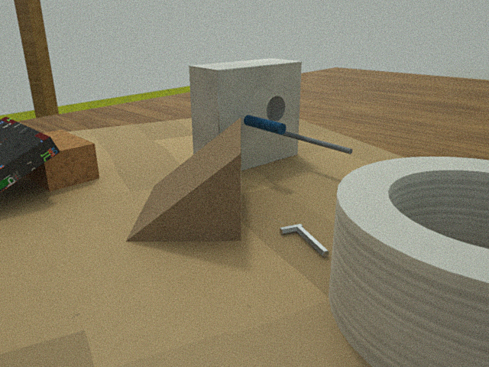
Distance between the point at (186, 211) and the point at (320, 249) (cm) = 7
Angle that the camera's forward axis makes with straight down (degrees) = 68
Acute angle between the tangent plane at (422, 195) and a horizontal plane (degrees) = 90
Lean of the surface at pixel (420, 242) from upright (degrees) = 90
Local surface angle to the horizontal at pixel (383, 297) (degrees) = 90
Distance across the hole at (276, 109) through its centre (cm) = 2
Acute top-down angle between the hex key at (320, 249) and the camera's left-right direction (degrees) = 69
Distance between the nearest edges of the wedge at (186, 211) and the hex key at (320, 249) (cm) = 2
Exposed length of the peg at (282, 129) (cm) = 4
